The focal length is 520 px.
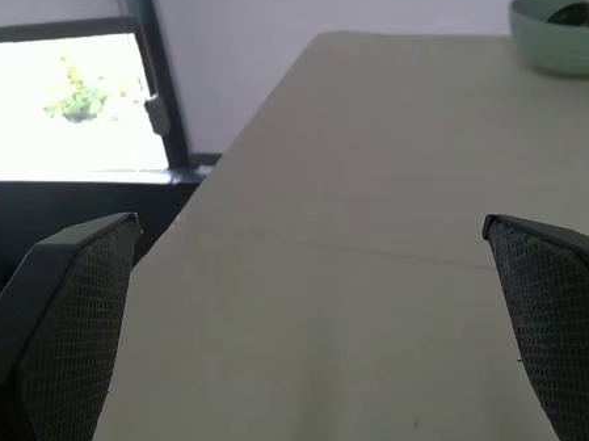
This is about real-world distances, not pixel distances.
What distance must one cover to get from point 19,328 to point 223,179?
36.7 cm

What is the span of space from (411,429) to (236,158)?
0.288m

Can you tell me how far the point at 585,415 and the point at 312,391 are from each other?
0.597 feet

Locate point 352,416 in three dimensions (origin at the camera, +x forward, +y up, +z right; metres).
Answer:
(0.232, -0.086, 0.025)

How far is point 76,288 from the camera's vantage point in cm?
7.0

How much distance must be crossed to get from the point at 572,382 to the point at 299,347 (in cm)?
20.1

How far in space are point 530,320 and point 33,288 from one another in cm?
7.8

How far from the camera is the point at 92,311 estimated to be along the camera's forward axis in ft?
0.248

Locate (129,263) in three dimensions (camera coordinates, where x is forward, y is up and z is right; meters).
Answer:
(0.096, -0.008, -0.031)

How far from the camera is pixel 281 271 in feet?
1.063

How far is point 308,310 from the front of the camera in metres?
0.293

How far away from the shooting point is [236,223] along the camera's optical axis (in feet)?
1.220

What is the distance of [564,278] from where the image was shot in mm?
80

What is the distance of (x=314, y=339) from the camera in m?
0.274

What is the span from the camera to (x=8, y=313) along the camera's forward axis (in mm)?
62

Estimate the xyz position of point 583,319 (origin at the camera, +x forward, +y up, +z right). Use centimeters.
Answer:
(7.6, -1.4, 4.1)

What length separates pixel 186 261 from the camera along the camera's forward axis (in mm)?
342

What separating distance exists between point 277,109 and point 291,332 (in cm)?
30.0
